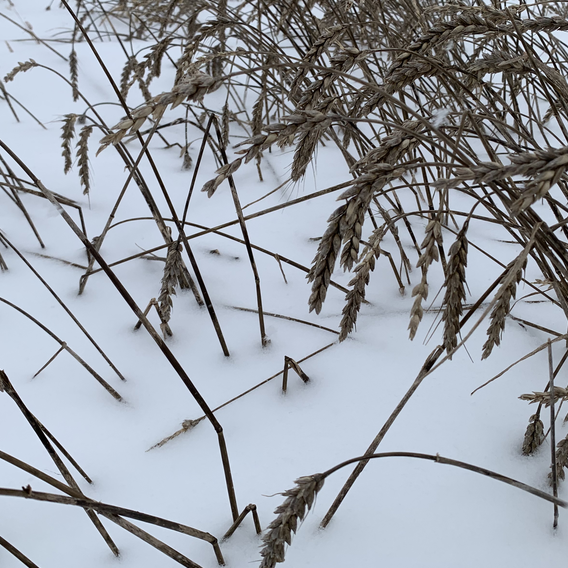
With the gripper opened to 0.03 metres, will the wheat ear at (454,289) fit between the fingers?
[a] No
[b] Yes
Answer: b
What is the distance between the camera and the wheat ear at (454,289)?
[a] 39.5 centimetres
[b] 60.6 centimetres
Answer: a
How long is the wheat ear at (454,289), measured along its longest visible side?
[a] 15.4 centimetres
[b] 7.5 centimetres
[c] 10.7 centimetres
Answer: b
